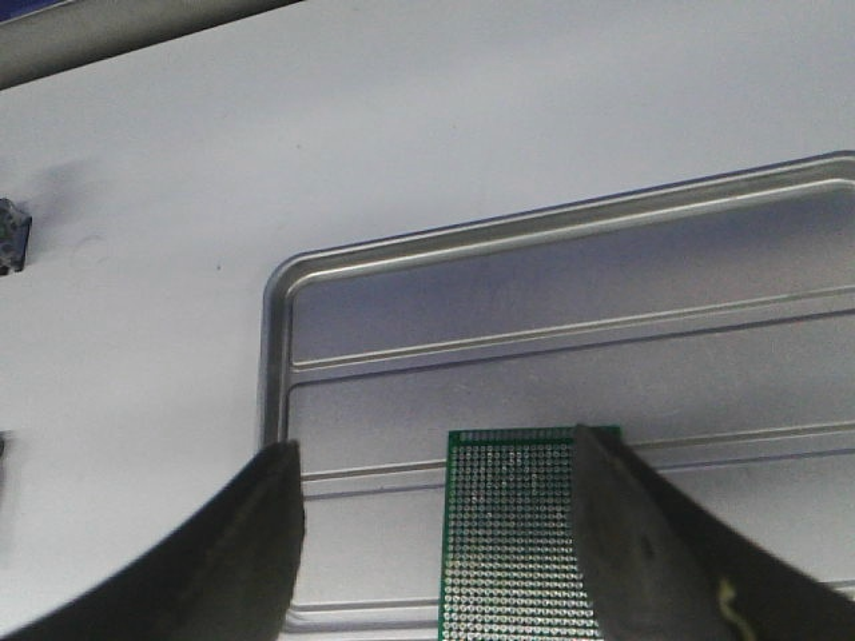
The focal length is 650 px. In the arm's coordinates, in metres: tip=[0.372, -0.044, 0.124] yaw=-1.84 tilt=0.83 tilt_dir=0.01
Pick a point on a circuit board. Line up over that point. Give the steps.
Circuit board: at (519, 536)
Where the gripper would land: (534, 537)
Error right in the picture: about -0.005 m
Error up in the picture: about 0.001 m
Picture right, in the arm's axes = (cos(yaw), sin(yaw)) = (cos(-1.84), sin(-1.84)) = (-0.266, -0.964)
Picture up, in the arm's axes = (-sin(yaw), cos(yaw)) = (0.964, -0.266)
Move = error right * picture right + error up * picture up = -0.005 * (-0.266, -0.964) + 0.001 * (0.964, -0.266) = (0.002, 0.005) m
New position = tip + move = (0.372, -0.044) + (0.002, 0.005) = (0.374, -0.039) m
Distance to move = sqrt(0.002^2 + 0.005^2) = 0.005 m
Lined up to begin with (within 0.02 m)? 0.005 < 0.02, so yes
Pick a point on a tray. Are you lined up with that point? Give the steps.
Tray: at (401, 287)
Where the gripper would land: (534, 537)
Error right in the picture: about -0.044 m
Error up in the picture: about 0.097 m
Picture right, in the arm's axes = (cos(yaw), sin(yaw)) = (cos(-1.84), sin(-1.84)) = (-0.266, -0.964)
Picture up, in the arm's axes = (-sin(yaw), cos(yaw)) = (0.964, -0.266)
Move = error right * picture right + error up * picture up = -0.044 * (-0.266, -0.964) + 0.097 * (0.964, -0.266) = (0.105, 0.017) m
New position = tip + move = (0.372, -0.044) + (0.105, 0.017) = (0.477, -0.027) m
Distance to move = sqrt(0.105^2 + 0.017^2) = 0.106 m
Lined up (within 0.02 m)? 0.106 >= 0.02, so no
